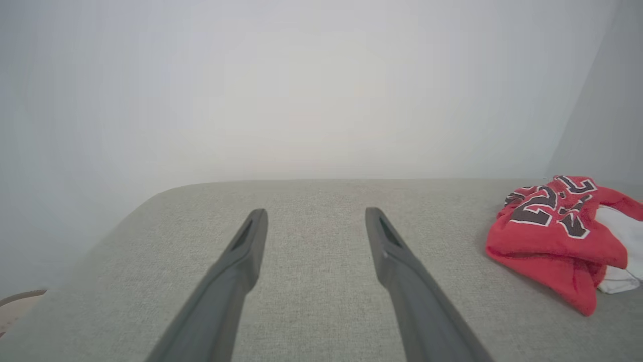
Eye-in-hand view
[request] How far is the spot at pixel (114, 186) from where the picture was taken (m)? A rough figure will do.
[reply] approximately 0.63 metres
[request] Is the spot at pixel (338, 194) farther from the camera than the spot at pixel (397, 257)? True or false?
[reply] true
[request] In this picture, how far from the camera is the spot at pixel (217, 131) (m)? A rough figure will do.
[reply] approximately 0.59 metres
[request] Length of the straight line joining the spot at pixel (87, 138) and the spot at pixel (338, 194) (m)? A rough figure will do.
[reply] approximately 0.61 metres
[request] Estimate how far from the lens the spot at pixel (283, 73) is. Measure in m. A rough figure will do.
[reply] approximately 0.53 metres
[request] distance from the spot at pixel (217, 131) to the spot at pixel (283, 73) (m)? A rough figure will do.
[reply] approximately 0.21 metres
[request] What is the Euclidean distance between the spot at pixel (397, 257) and the spot at pixel (114, 186) (m)? A rough figure will do.
[reply] approximately 0.78 metres
[request] What's the camera's distance to the spot at pixel (503, 14) (m)? A rough figure will do.
[reply] approximately 0.51 metres
